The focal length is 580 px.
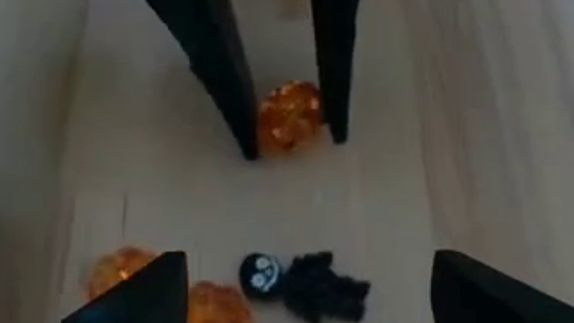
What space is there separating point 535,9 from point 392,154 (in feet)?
0.259

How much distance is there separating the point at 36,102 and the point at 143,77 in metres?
0.037

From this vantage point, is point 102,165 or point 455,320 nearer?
point 455,320

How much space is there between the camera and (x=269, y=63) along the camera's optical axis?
0.200 m

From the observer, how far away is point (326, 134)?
0.611 ft

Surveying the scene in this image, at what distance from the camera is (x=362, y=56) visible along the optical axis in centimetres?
20.1

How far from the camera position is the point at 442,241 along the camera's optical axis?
0.170 meters

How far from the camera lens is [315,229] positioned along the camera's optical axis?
0.562 feet

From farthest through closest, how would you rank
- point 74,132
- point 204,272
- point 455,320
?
point 74,132 > point 204,272 > point 455,320

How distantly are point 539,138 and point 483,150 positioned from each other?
1.8 cm

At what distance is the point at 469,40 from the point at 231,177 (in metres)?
0.095

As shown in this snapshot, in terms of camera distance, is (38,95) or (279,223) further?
(38,95)

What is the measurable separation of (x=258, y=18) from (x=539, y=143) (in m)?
0.102

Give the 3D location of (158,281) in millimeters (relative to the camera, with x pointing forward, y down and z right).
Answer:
(89, 19, -20)

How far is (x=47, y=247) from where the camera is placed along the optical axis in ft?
0.554

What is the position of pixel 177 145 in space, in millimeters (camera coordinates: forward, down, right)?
(185, -5, -35)

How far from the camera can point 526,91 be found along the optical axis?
0.635 feet

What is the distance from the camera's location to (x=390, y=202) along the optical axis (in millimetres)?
175

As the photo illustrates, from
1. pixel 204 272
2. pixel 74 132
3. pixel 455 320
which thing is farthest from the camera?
pixel 74 132

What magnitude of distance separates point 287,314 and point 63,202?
0.251ft

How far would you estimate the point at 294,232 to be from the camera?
17.1 cm

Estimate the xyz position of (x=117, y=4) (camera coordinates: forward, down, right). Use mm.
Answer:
(213, -58, -63)

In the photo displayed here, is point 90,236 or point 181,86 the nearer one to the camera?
point 90,236
